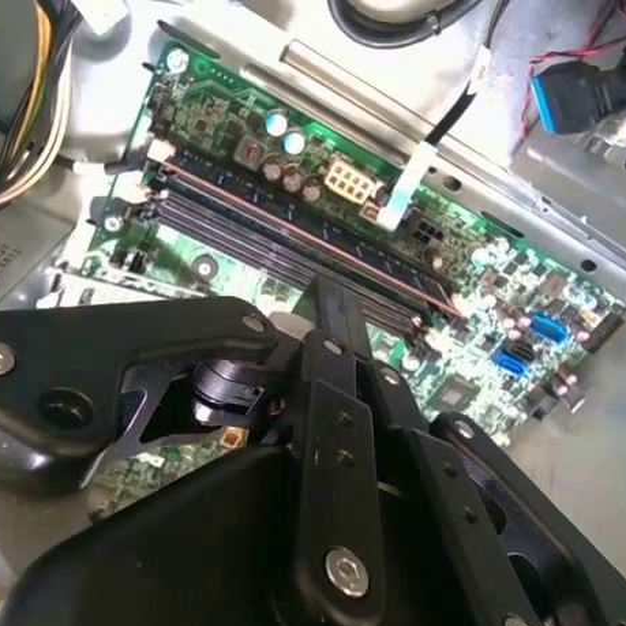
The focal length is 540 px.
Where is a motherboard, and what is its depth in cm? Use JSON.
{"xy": [251, 201], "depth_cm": 20.4}
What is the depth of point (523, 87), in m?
0.229
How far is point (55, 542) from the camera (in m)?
0.062
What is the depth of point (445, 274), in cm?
25.3
